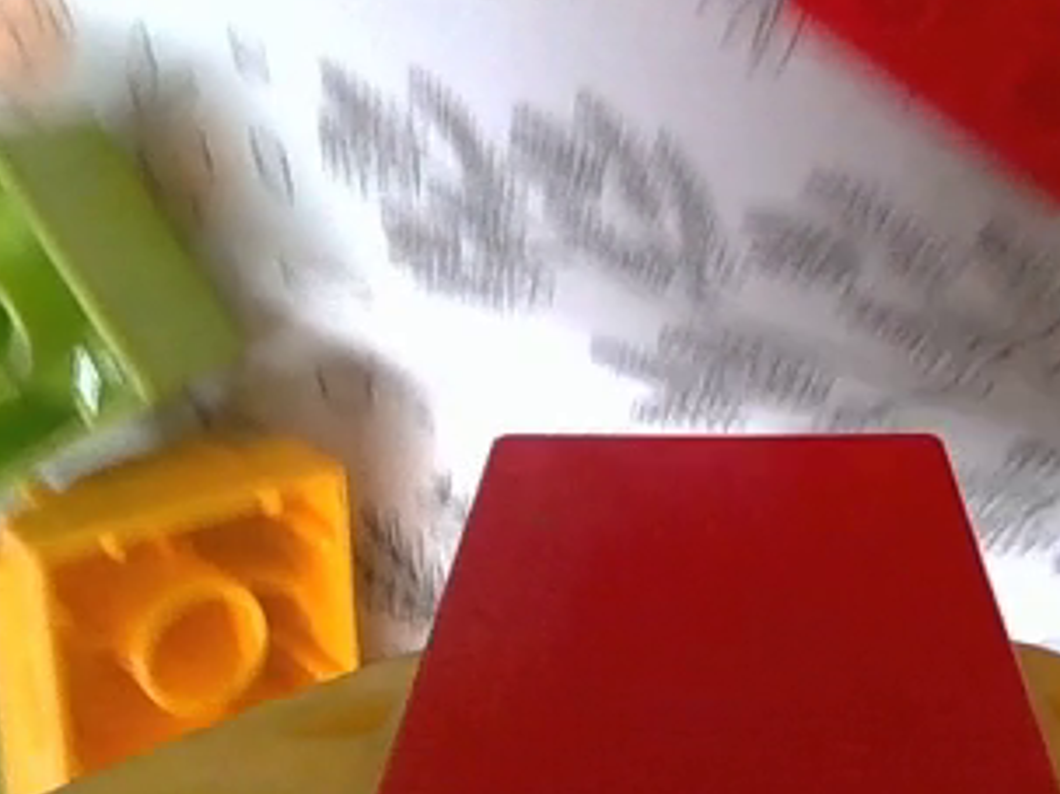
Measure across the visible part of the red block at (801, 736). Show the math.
Physical size ≈ 3.1 cm
Edge pixels: (400, 736), (1037, 736)
Size in the image = 1037 - 400 = 637 px
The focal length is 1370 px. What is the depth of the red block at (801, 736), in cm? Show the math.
Depth = focal length × physical size / size in the image = 1370 × 3.1 / 637 = 6.7 cm
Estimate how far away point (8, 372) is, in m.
0.14
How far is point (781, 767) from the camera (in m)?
0.06
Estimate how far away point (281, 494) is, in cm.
13.9
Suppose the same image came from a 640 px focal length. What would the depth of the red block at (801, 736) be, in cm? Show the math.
Depth = focal length × physical size / size in the image = 640 × 3.1 / 637 = 3.1 cm
